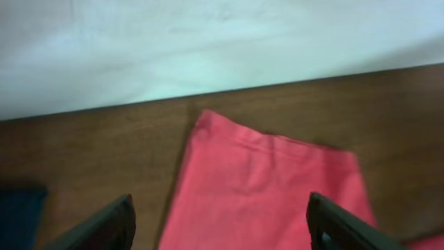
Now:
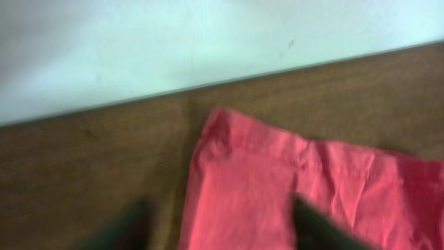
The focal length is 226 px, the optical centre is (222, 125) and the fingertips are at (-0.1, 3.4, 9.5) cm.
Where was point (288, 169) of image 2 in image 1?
[246, 150]
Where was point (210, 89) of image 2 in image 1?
[204, 97]
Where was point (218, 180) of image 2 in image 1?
[202, 153]
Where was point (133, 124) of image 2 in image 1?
[154, 115]
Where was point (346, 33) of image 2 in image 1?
[295, 66]
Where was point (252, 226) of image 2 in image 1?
[220, 183]
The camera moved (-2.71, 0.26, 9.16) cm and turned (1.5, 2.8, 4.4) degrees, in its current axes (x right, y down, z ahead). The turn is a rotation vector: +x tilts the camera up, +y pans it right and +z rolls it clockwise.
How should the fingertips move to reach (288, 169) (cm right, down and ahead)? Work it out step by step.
Match in image 1: (246, 150)
Lens distortion: small
Without the rotation = (246, 150) rotated by (-1.5, -2.8, -4.4) degrees = (237, 154)
Parallax in x = 237 − 288 = -51 px
Pixels from centre = 237 − 222 = 15 px
Depth = (focal length × move right − pixels from centre × move ahead) / parallax = (226 × (-2.71) − 15 × 9.16) / (-51) = (-612.46 − 137.4) / (-51) = -749.86 / (-51) = 14.7 cm
Right of the camera = (x − centre x) × depth / focal length = (288 − 222) × 14.7 / 226 = 4.3 cm
Down from the camera = (y − centre y) × depth / focal length = (169 − 125) × 14.7 / 226 = 2.9 cm
Offset = (right, down, depth) − fingertips = (4.3, 2.9, 14.7) − (-0.1, 3.4, 9.5) = (4.4, -0.5, 5.2) cm
Would the fingertips close on that exact spot? no
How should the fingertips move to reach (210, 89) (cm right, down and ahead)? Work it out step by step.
Match in image 1: (204, 97)
Lens distortion: small
Without the rotation = (204, 97) rotated by (-1.5, -2.8, -4.4) degrees = (191, 105)
Parallax in x = 191 − 210 = -19 px
Pixels from centre = 191 − 222 = -31 px
Depth = (focal length × move right − pixels from centre × move ahead) / parallax = (226 × (-2.71) − (-31) × 9.16) / (-19) = (-612.46 − (-283.96)) / (-19) = -328.5 / (-19) = 17.3 cm
Right of the camera = (x − centre x) × depth / focal length = (210 − 222) × 17.3 / 226 = -0.9 cm
Down from the camera = (y − centre y) × depth / focal length = (89 − 125) × 17.3 / 226 = -2.8 cm
Offset = (right, down, depth) − fingertips = (-0.9, -2.8, 17.3) − (-0.1, 3.4, 9.5) = (-0.8, -6.2, 7.8) cm
Would the fingertips close on that exact spot? no
